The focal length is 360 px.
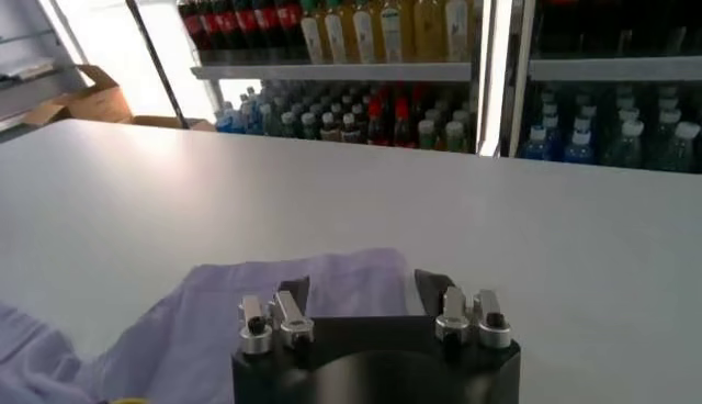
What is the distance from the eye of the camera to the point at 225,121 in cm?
123.1

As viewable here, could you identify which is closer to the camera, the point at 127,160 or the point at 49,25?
the point at 127,160

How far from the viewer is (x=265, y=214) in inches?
12.52

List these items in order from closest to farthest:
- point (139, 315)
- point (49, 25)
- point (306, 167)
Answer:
point (139, 315)
point (306, 167)
point (49, 25)

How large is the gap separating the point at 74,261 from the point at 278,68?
79.3 centimetres

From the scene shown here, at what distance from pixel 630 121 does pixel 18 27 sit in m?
3.322

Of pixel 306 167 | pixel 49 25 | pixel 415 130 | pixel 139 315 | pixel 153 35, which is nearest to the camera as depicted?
pixel 139 315

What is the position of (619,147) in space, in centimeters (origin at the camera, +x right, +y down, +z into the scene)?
(52.1, -11.5, 71.1)

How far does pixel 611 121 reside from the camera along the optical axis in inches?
30.27

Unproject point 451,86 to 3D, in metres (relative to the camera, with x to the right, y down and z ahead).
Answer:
(0.268, -0.333, 1.009)

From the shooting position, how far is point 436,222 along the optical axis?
0.274 meters

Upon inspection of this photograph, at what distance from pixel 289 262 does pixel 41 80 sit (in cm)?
317.2

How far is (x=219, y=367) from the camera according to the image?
20.5cm

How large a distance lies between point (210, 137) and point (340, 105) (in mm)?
637

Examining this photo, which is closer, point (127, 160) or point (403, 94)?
point (127, 160)

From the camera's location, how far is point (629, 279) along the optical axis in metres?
0.210

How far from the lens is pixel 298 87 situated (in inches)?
48.53

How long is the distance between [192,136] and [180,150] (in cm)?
4.0

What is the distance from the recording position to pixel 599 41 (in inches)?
26.06

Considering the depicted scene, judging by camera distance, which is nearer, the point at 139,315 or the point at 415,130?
the point at 139,315

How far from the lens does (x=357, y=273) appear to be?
246mm

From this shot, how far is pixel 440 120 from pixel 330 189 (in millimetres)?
668

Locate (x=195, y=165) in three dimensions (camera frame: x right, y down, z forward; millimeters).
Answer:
(-184, -47, 419)
